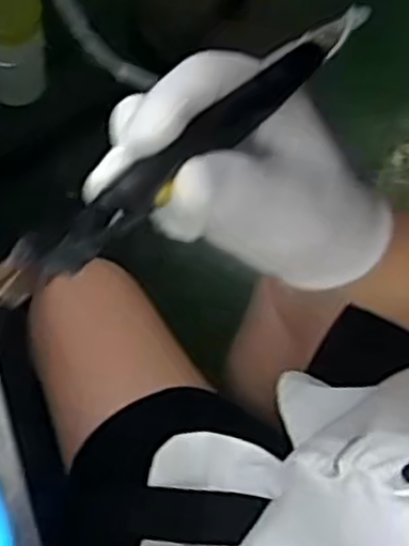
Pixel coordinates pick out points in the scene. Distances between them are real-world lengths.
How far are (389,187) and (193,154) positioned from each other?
1.145 m

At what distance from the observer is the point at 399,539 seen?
11.27 inches

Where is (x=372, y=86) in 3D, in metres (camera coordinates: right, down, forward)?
(0.276, -0.313, 1.329)

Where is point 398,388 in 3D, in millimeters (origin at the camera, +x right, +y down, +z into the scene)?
(88, 52, 384)

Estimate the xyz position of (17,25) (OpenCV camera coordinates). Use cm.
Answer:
(-18.9, -25.2, 76.7)

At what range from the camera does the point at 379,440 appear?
30.8 centimetres

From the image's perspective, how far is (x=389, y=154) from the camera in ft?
4.551

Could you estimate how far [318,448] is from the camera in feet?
1.240

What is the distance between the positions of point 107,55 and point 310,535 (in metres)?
0.413

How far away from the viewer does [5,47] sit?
2.571ft

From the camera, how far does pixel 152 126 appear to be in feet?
0.822

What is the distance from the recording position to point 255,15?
54.08 inches

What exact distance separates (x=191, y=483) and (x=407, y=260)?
20.3cm

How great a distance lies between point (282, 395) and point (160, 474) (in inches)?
3.57

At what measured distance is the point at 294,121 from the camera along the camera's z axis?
0.982 feet

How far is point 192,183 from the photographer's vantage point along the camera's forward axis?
0.253m
